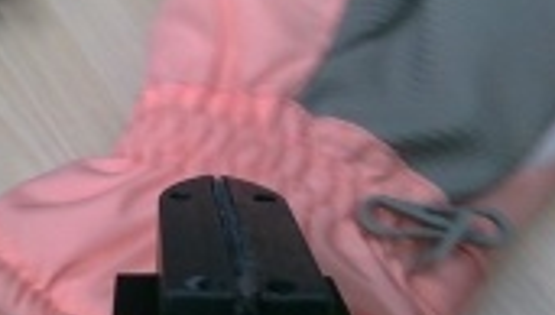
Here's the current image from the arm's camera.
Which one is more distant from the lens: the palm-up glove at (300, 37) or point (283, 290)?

palm-up glove at (300, 37)

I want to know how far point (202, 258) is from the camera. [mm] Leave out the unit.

83

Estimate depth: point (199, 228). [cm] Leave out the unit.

9.0

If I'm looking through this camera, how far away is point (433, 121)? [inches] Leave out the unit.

6.0

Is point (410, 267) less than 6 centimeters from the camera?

No

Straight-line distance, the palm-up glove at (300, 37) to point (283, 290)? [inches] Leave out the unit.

3.9

